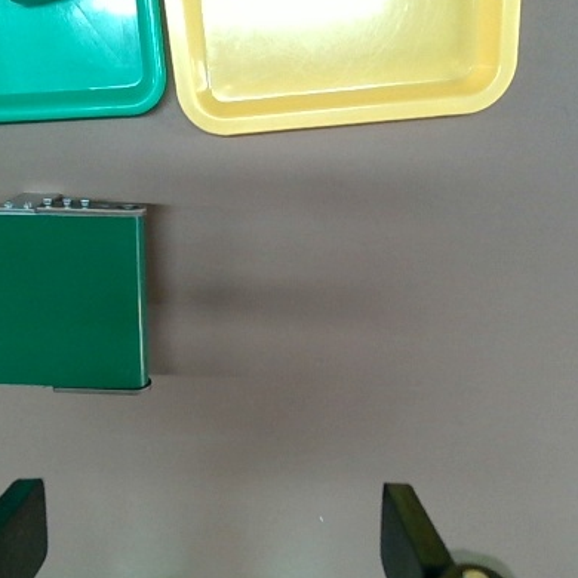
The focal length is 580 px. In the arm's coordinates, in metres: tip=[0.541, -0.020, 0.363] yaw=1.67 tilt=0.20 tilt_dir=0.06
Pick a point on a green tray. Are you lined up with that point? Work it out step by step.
Green tray: pixel (83, 55)
Where the gripper would land: (243, 228)
Offset right in the picture ≈ -0.126 m
Offset up in the picture ≈ 0.145 m
Picture right, in the arm's axes = (cos(yaw), sin(yaw)) = (cos(1.67), sin(1.67)) = (-0.099, 0.995)
Picture up, in the arm's axes = (-sin(yaw), cos(yaw)) = (-0.995, -0.099)
Move = offset right × picture right + offset up × picture up = -0.126 × (-0.099, 0.995) + 0.145 × (-0.995, -0.099) = (-0.132, -0.140) m
Target = tip + move = (0.541, -0.020) + (-0.132, -0.140) = (0.409, -0.160) m
Length of the move = √((-0.132)² + (-0.140)²) = 0.192 m
Lined up (within 0.02 m)? 0.192 ≥ 0.02, so no
